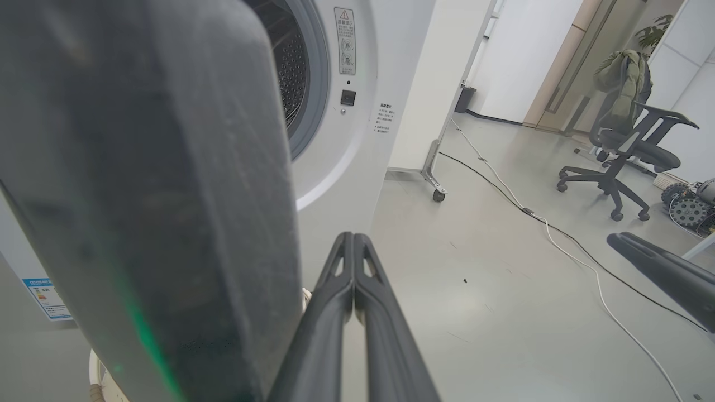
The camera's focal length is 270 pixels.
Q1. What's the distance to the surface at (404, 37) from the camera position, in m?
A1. Approx. 0.351 m

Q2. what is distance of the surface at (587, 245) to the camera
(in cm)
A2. Approx. 107.0 cm

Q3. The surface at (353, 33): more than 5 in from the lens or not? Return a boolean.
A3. True

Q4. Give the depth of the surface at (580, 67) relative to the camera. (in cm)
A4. Approx. 244.6 cm

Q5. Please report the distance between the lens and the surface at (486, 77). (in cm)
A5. Approx. 233.2 cm

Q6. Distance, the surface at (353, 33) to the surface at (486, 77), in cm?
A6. Approx. 243.1 cm

